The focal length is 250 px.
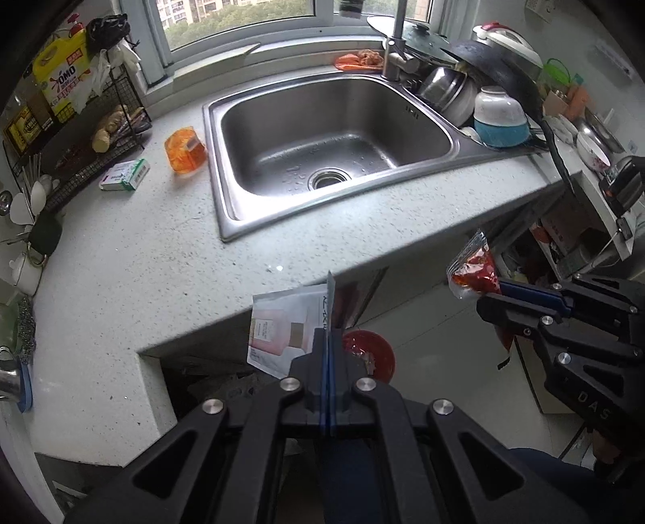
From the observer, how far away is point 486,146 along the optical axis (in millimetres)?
348

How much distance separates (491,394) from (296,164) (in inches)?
47.35

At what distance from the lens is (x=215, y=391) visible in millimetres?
580

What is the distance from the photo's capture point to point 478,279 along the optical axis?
0.362 ft

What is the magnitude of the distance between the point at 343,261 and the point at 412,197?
129 millimetres

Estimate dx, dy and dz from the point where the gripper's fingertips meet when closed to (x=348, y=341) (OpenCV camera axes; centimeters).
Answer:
(7.7, 20.2, 65.9)

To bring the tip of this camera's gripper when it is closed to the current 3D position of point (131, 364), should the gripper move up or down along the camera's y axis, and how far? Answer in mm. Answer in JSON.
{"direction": "down", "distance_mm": 75}

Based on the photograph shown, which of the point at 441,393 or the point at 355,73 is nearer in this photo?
the point at 355,73

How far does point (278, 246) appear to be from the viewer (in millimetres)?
259

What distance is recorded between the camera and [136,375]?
0.198 meters

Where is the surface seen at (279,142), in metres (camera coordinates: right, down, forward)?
(-0.114, -0.322, 0.551)

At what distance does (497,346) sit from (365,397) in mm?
1207

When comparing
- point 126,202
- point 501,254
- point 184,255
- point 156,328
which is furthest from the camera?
point 501,254

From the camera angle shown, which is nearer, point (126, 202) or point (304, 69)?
point (126, 202)

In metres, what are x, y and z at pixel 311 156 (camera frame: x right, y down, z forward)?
(-0.034, -0.289, 0.576)

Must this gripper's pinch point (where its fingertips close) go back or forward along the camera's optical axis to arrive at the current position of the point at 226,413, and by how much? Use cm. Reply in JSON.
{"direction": "back", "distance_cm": 6.8}

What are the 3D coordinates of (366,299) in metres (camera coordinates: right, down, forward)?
(0.094, 0.066, 0.545)

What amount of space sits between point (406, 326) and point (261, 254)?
2.754 feet

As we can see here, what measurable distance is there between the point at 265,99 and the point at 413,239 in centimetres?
44.9

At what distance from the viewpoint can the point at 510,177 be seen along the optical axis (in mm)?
317

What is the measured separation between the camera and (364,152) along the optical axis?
0.581 meters

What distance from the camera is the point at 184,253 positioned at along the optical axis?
25.7cm

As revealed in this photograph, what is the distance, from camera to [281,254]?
255 mm

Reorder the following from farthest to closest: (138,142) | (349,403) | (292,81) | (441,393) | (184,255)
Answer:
(441,393), (292,81), (138,142), (184,255), (349,403)

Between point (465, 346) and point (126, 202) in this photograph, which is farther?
point (465, 346)

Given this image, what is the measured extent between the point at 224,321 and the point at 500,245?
1.109 meters

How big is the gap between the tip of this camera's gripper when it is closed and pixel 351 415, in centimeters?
6.5
